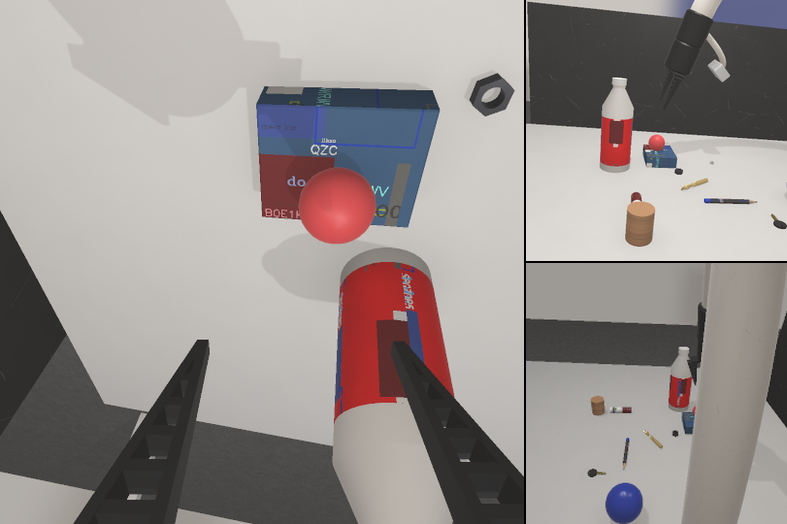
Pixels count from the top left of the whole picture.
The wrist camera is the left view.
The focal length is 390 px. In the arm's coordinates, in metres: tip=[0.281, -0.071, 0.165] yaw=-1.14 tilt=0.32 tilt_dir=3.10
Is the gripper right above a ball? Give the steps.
Ball: pixel (337, 205)
Going straight down, the gripper lands at: (316, 216)
Offset right in the image ≈ 0.010 m
Offset up in the image ≈ 0.007 m
Image right, in the arm's axes = (cos(yaw), sin(yaw)) = (cos(-1.14), sin(-1.14)) = (0.418, -0.909)
Image up, in the arm's axes = (-sin(yaw), cos(yaw)) = (0.909, 0.418)
Move = offset right × image right + offset up × image up = 0.010 × (0.418, -0.909) + 0.007 × (0.909, 0.418) = (0.011, -0.006) m
New position = tip + move = (0.281, -0.071) + (0.011, -0.006) = (0.292, -0.077) m
Distance to move = √(0.011² + (-0.006)²) = 0.013 m
Lined up (within 0.02 m)? 0.013 < 0.02, so yes
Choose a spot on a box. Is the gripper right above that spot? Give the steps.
Box: pixel (344, 139)
Going straight down, the gripper lands at: (316, 216)
Offset right in the image ≈ 0.010 m
Offset up in the image ≈ 0.023 m
Image right, in the arm's axes = (cos(yaw), sin(yaw)) = (cos(-1.14), sin(-1.14)) = (0.418, -0.909)
Image up, in the arm's axes = (-sin(yaw), cos(yaw)) = (0.909, 0.418)
Move = offset right × image right + offset up × image up = 0.010 × (0.418, -0.909) + 0.023 × (0.909, 0.418) = (0.025, 0.001) m
New position = tip + move = (0.281, -0.071) + (0.025, 0.001) = (0.306, -0.070) m
Distance to move = √(0.025² + 0.001²) = 0.025 m
Lined up (within 0.02 m)? 0.025 ≥ 0.02, so no
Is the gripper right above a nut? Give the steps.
Nut: pixel (497, 102)
Going straight down, the gripper lands at: (316, 216)
Offset right in the image ≈ 0.083 m
Offset up in the image ≈ 0.038 m
Image right, in the arm's axes = (cos(yaw), sin(yaw)) = (cos(-1.14), sin(-1.14)) = (0.418, -0.909)
Image up, in the arm's axes = (-sin(yaw), cos(yaw)) = (0.909, 0.418)
Move = offset right × image right + offset up × image up = 0.083 × (0.418, -0.909) + 0.038 × (0.909, 0.418) = (0.069, -0.060) m
New position = tip + move = (0.281, -0.071) + (0.069, -0.060) = (0.350, -0.131) m
Distance to move = √(0.069² + (-0.060)²) = 0.091 m
Lined up (within 0.02 m)? 0.091 ≥ 0.02, so no
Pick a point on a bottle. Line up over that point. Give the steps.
Bottle: pixel (375, 394)
Going straight down, the gripper lands at: (316, 216)
Offset right in the image ≈ 0.040 m
Offset up in the image ≈ -0.073 m
Image right, in the arm's axes = (cos(yaw), sin(yaw)) = (cos(-1.14), sin(-1.14)) = (0.418, -0.909)
Image up, in the arm's axes = (-sin(yaw), cos(yaw)) = (0.909, 0.418)
Move = offset right × image right + offset up × image up = 0.040 × (0.418, -0.909) + (-0.073) × (0.909, 0.418) = (-0.050, -0.067) m
New position = tip + move = (0.281, -0.071) + (-0.050, -0.067) = (0.231, -0.138) m
Distance to move = √((-0.050)² + (-0.067)²) = 0.084 m
Lined up to begin with (within 0.02 m)? 0.084 ≥ 0.02, so no
